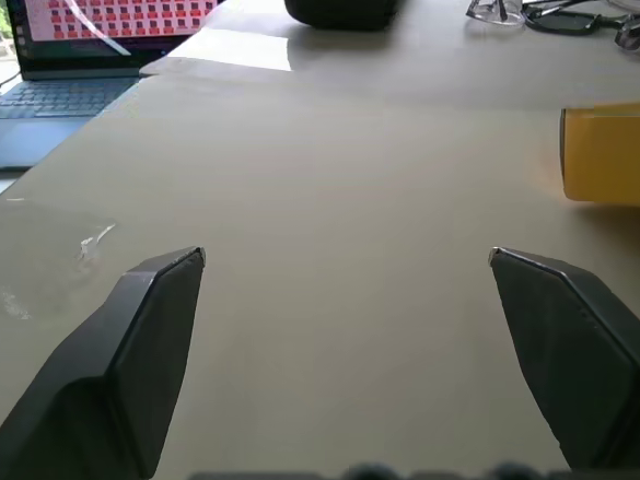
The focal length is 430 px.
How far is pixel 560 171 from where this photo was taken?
0.652 ft

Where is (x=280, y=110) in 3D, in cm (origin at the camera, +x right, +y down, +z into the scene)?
(-2.3, -7.5, 25.0)

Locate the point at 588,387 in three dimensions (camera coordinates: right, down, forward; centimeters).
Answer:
(4.3, 2.4, 6.8)

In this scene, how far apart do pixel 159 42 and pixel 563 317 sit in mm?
606

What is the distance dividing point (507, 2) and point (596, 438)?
0.433 m

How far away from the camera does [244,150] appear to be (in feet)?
0.716

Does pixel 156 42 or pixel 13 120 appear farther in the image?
pixel 156 42

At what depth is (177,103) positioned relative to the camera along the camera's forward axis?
0.263m

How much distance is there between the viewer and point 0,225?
7.03 inches

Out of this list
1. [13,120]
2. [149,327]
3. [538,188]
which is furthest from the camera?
[13,120]

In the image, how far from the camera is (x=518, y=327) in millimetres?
90

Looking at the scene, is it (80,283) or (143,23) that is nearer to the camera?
(80,283)

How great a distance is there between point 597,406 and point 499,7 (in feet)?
1.357

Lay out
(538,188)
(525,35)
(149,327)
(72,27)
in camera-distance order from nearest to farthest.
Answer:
(149,327) → (538,188) → (525,35) → (72,27)

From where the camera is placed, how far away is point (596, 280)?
76 millimetres

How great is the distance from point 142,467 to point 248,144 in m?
0.177

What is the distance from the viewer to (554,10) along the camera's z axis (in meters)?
0.364

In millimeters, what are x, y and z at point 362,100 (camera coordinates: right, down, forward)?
(25, -83, 258)

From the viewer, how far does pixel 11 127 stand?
16.79 inches

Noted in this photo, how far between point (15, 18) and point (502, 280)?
685 millimetres

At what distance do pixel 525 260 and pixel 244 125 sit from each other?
0.185 metres

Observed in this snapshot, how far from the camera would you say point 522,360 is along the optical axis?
0.087 metres

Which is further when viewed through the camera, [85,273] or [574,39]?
[574,39]
